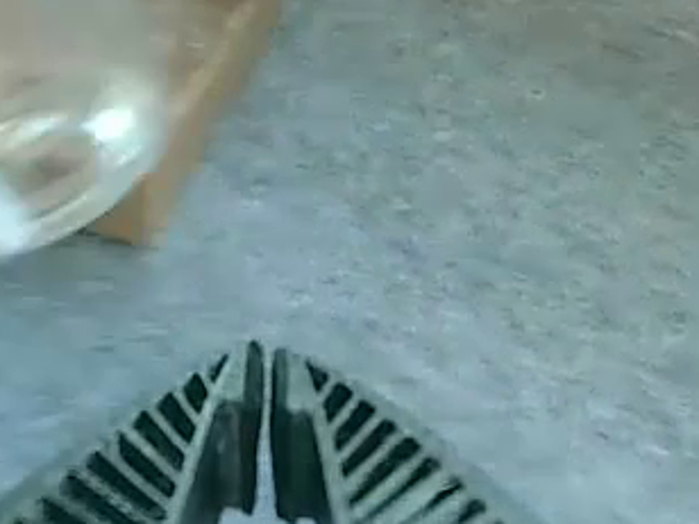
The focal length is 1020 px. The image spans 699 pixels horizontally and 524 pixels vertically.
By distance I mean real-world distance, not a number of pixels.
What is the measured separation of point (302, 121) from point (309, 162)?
0.072 feet

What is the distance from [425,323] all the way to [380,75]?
0.398ft

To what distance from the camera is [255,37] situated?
0.371m

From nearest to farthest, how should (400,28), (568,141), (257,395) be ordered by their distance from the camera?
1. (257,395)
2. (568,141)
3. (400,28)

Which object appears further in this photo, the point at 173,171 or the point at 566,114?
the point at 566,114

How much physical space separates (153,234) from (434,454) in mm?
223

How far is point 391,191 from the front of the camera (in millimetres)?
345

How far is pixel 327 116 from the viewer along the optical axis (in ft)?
1.207

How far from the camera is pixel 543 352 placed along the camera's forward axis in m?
0.305

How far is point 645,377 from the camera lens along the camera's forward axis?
0.303 metres

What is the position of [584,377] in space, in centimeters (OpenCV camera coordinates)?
(6.8, 3.3, 30.0)

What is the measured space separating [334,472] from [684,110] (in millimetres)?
330

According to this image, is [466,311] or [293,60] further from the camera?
[293,60]

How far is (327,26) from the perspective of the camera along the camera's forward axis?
40.8cm

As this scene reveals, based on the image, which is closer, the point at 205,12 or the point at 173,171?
the point at 173,171

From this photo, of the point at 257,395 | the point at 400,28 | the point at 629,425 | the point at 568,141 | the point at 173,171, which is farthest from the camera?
the point at 400,28

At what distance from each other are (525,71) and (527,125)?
3.5cm

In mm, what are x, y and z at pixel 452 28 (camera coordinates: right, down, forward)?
(43, -97, 417)

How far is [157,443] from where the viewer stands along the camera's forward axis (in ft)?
0.363

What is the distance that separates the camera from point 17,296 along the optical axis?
296 mm

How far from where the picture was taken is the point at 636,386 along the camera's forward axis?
11.83 inches

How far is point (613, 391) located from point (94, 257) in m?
0.158

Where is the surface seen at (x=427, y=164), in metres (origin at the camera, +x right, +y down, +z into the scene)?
(0.027, -0.034, 0.357)
